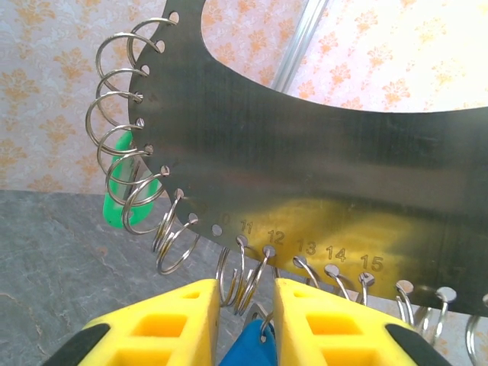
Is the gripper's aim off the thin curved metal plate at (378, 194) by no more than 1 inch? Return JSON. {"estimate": false}
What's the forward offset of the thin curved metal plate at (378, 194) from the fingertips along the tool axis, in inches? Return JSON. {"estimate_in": 0.3}
